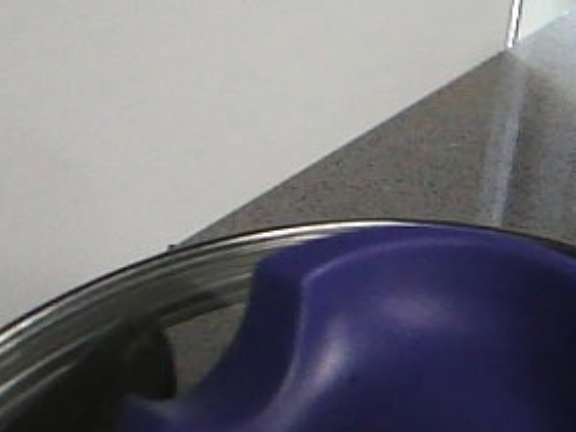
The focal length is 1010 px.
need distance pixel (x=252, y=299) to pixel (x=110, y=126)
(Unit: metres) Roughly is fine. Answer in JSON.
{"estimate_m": 0.37}

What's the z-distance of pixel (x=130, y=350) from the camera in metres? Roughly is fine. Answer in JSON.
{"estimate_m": 0.10}

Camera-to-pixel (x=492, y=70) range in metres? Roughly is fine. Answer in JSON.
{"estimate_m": 0.73}

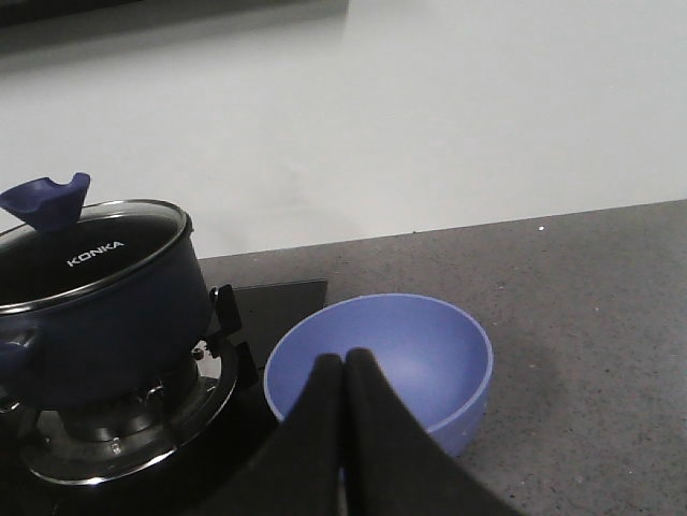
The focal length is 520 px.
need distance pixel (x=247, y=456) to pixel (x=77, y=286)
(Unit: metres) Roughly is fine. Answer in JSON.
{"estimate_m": 0.17}

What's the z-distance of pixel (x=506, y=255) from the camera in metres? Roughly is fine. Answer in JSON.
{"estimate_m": 0.59}

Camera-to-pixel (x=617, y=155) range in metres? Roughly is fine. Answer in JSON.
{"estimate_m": 0.62}

